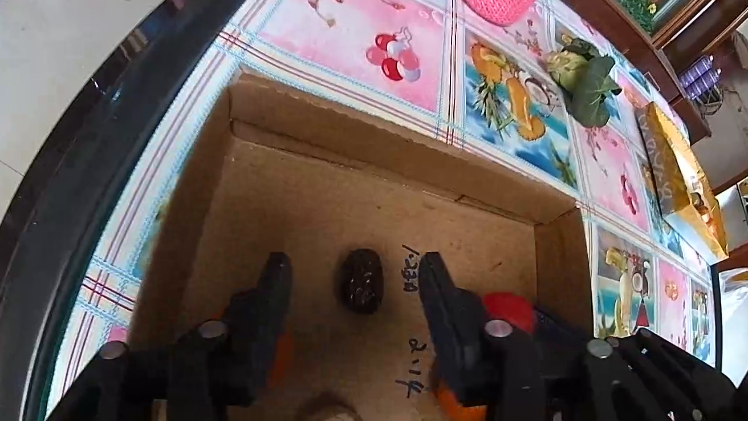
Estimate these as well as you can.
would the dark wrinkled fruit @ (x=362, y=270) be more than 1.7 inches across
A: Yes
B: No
B: No

